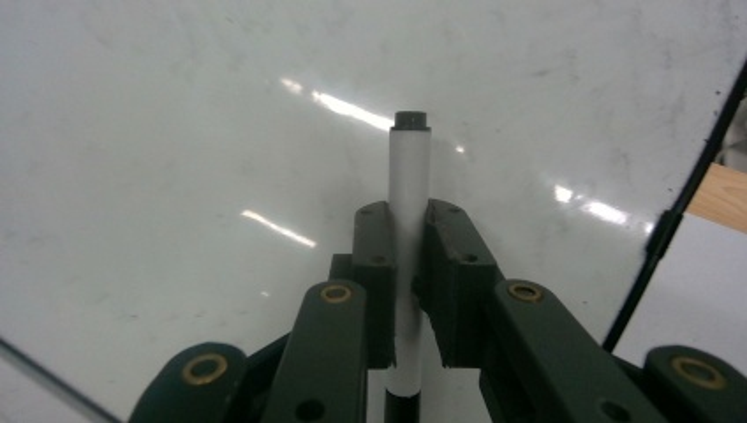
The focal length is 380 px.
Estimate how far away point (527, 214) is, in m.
0.112
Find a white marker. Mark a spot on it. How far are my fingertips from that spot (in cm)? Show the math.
Where the fingertips would meet: pixel (403, 233), depth ≈ 11.2 cm
White marker: pixel (409, 168), depth ≈ 9.2 cm
Ahead = object depth − fingertip depth = 9.2 − 11.2 = -2.0 cm
Right of the fingertips ≈ 0.0 cm
Down from the fingertips ≈ -1.7 cm
Straight-line distance = √(ahead² + right² + down²) = √((-2.0)² + 0.0² + (-1.7)²) = 2.6 cm
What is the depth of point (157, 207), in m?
0.142
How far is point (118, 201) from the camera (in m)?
0.146
